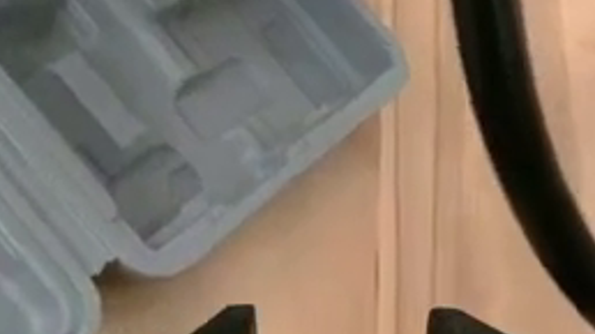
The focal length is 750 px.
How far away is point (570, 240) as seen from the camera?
74mm

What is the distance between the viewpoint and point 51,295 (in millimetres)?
176

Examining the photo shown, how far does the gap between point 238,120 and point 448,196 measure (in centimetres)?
8.3

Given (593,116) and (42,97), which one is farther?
(593,116)

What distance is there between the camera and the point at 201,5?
234 mm

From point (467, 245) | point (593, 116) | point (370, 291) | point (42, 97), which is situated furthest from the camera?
point (593, 116)

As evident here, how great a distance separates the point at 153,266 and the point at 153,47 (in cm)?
7.0

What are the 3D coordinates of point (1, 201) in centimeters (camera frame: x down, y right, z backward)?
(0.8, -7.1, -17.6)

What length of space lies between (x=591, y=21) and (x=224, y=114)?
0.200 metres

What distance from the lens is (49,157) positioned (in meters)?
0.181

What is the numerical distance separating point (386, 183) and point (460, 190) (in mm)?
31

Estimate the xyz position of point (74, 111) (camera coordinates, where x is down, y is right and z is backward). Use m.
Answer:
(-0.015, -0.059, -0.200)

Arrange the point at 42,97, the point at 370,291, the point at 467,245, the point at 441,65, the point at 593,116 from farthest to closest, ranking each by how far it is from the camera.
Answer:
the point at 593,116 > the point at 441,65 > the point at 467,245 > the point at 370,291 > the point at 42,97

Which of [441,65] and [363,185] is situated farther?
[441,65]

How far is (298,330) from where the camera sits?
21.8 cm

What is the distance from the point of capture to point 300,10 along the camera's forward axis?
24.9 cm

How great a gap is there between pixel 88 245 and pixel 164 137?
45 millimetres

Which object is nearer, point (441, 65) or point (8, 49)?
point (8, 49)

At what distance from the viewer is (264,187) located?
0.694ft

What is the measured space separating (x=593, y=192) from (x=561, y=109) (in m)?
0.037

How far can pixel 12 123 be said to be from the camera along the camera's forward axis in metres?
0.180

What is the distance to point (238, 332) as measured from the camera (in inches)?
3.66

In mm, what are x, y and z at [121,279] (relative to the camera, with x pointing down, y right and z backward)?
(31, -48, -201)
